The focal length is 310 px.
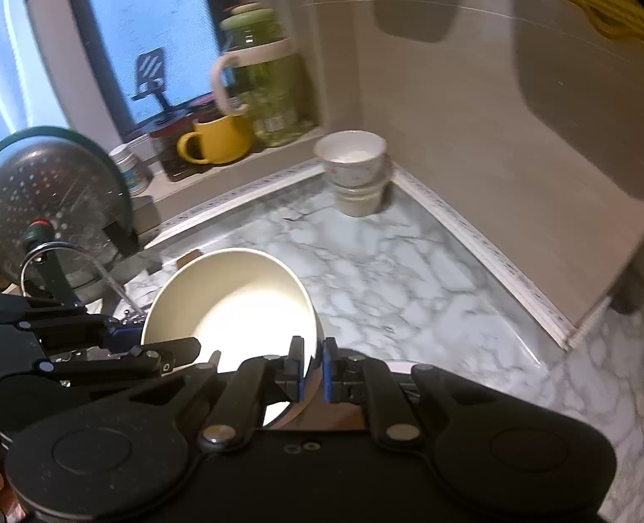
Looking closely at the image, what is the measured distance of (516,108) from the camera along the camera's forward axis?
25.1 cm

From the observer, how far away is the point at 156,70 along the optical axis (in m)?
0.370

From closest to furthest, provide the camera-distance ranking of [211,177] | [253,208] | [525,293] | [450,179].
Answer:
[525,293], [450,179], [211,177], [253,208]

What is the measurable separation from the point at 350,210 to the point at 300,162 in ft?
0.422

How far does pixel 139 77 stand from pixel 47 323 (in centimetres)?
44.2

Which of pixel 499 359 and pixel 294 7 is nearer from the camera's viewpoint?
pixel 499 359

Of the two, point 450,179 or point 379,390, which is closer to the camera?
point 379,390

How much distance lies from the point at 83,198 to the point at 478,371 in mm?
628

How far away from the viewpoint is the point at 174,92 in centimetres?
45.1

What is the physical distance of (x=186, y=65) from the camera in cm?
43.3

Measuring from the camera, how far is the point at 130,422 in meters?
0.051

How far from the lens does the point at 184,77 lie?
1.462ft

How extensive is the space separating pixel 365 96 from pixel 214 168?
0.296 m

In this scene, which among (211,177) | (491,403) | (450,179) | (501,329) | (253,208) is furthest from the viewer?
(253,208)

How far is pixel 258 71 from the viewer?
0.424 meters

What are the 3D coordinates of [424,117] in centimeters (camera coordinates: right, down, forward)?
(14.9, -20.7, 39.8)

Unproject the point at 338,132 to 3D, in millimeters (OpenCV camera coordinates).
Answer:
(31, -240, 545)

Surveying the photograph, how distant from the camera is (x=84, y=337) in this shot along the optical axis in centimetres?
13.8

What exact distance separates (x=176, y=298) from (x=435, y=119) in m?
0.388

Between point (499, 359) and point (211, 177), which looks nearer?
point (499, 359)

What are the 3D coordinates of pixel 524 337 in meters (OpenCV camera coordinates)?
(0.279, 0.101, 0.355)

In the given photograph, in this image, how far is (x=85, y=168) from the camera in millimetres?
352

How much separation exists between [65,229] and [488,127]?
637 mm
